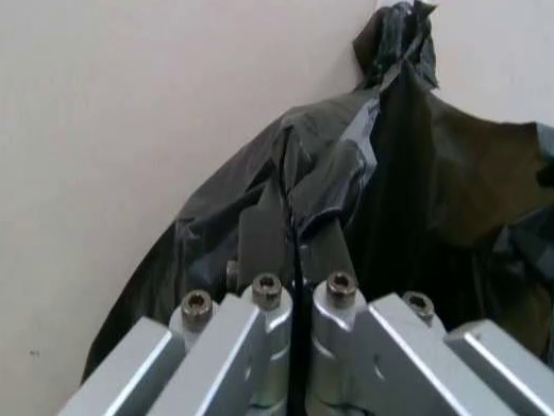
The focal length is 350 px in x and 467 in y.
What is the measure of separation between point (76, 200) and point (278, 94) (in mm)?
171

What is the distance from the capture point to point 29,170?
0.767 ft

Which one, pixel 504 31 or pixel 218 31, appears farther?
pixel 504 31

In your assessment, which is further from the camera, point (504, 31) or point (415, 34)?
point (504, 31)

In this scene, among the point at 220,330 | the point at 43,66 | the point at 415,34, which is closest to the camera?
the point at 220,330

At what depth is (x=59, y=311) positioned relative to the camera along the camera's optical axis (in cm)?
25.0

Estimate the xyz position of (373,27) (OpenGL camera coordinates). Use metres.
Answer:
(0.083, 0.118, -0.301)

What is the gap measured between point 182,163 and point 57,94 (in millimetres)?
96

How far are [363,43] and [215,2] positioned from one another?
13.3cm

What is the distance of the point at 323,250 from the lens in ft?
0.370

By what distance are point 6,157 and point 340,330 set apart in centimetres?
25.7

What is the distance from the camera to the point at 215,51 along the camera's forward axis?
0.266 metres

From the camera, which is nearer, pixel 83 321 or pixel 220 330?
pixel 220 330

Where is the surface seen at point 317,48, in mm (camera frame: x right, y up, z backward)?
(34, 104, -298)

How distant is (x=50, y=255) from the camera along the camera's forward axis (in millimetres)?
245

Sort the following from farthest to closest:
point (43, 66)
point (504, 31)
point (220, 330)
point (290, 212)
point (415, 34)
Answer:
1. point (504, 31)
2. point (415, 34)
3. point (43, 66)
4. point (290, 212)
5. point (220, 330)

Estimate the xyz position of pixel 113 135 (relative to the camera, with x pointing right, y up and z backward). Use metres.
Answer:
(-0.124, 0.041, -0.248)

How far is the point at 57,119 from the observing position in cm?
23.6

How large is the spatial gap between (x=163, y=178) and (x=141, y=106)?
0.144 ft

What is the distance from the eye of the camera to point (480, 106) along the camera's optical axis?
1.190 ft

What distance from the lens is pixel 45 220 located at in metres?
0.241

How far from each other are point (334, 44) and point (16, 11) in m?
0.247

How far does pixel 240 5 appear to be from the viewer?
27.0 cm
